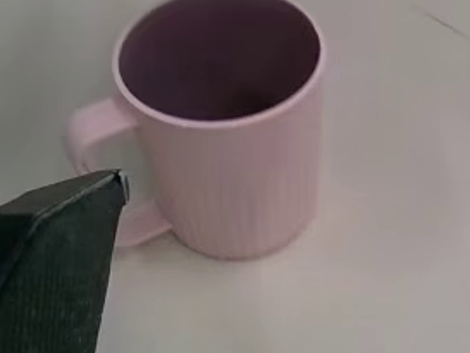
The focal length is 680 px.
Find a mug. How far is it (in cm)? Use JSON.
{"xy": [217, 71], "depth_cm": 29.5}
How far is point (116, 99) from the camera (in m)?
0.243
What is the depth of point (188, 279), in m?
0.296
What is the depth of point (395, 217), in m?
0.321
